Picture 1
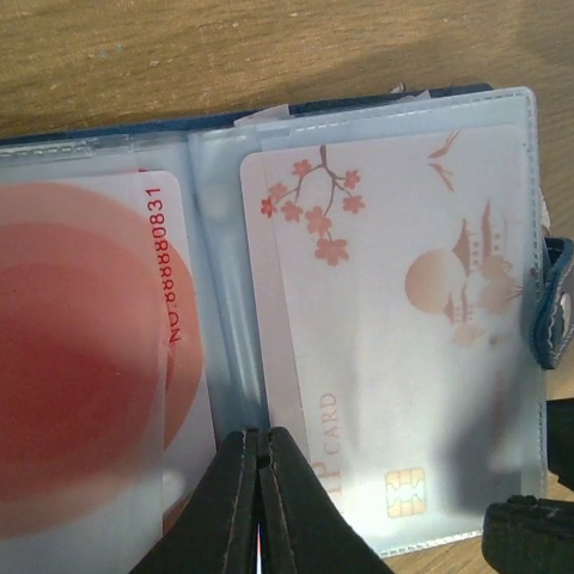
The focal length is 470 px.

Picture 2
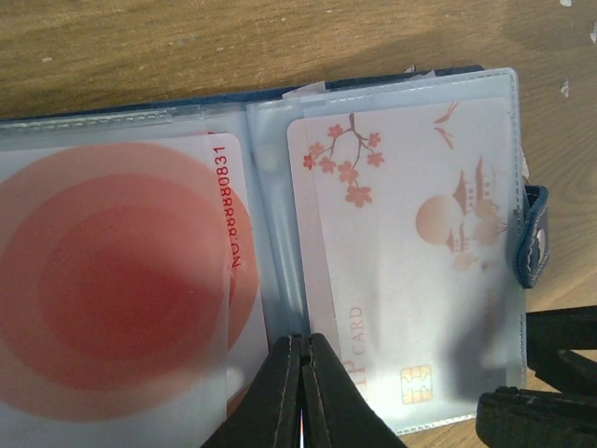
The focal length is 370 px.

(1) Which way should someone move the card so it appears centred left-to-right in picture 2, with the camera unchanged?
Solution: Left.
